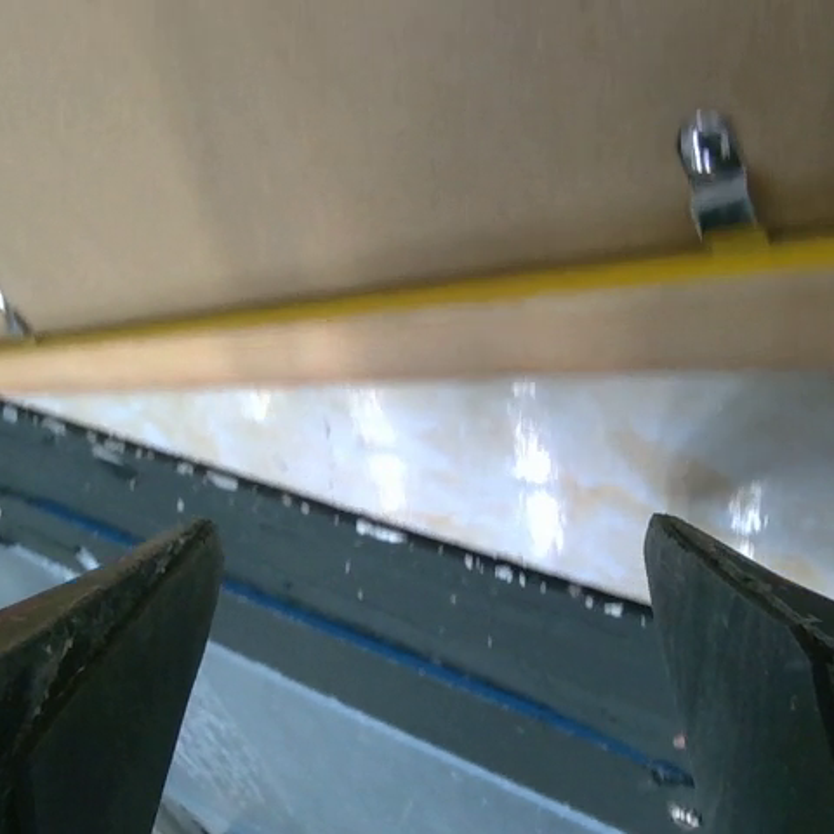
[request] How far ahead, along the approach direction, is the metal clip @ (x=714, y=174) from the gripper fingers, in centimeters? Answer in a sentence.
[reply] For the fingertips to be even with the metal clip @ (x=714, y=174), the arm must advance 0.9 cm.
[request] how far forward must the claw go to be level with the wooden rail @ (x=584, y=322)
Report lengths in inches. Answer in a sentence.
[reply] The gripper's remaining advance to be level with the wooden rail @ (x=584, y=322) is 0.4 in.
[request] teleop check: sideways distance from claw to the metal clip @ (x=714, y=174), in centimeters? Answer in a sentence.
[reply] The lateral offset of the metal clip @ (x=714, y=174) from the gripper fingertips is 3.9 cm right.
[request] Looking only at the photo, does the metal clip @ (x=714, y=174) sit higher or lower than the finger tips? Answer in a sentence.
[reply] In the photo, the metal clip @ (x=714, y=174) appears higher than the finger tips.
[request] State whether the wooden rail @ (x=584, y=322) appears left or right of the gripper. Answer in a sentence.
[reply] Compared with the jaws, the wooden rail @ (x=584, y=322) is off to the right.
